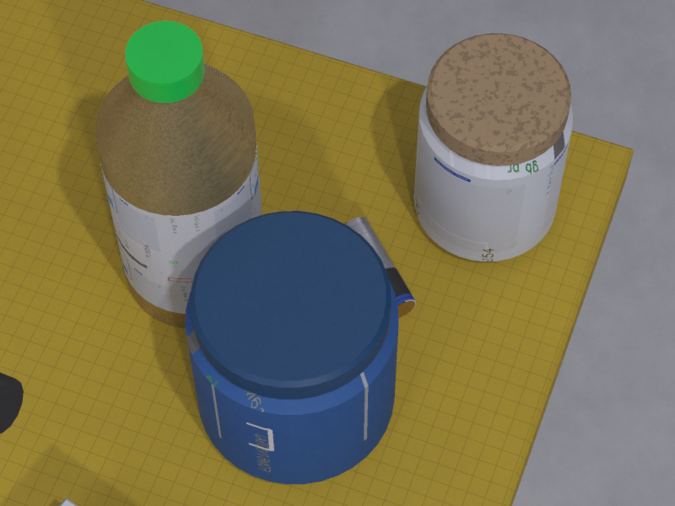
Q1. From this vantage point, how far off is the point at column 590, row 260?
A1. 84.8cm

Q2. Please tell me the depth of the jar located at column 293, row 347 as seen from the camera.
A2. 71.6cm

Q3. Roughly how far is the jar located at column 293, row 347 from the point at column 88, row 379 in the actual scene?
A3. 14.2cm

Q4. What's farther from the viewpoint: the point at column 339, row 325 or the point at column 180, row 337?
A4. The point at column 180, row 337

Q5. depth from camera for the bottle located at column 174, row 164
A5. 72.1cm

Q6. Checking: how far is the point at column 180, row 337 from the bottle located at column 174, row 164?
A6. 13.1cm

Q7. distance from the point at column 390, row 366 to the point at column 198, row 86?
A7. 14.1cm

